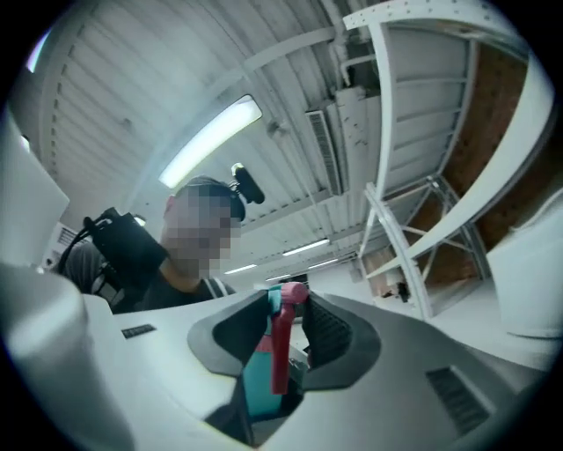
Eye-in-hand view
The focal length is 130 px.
**Say the depth of point (393, 239).
A. 0.21 m B. 1.39 m C. 0.74 m D. 0.40 m**
C.

**Which is the more faraway one, point (303, 190) or point (286, 170)?
A. point (286, 170) B. point (303, 190)**
B.

**Is point (256, 172) further back in the scene than point (328, 237)?
A. No B. Yes**
A.

**How far are point (353, 119) and point (393, 239) from each other?
A. 1.74 m B. 1.10 m C. 4.34 m D. 2.74 m**
B.

**Which one is closer to the lens, point (328, 210) or point (353, 119), in this image?
A. point (328, 210) B. point (353, 119)**
B.

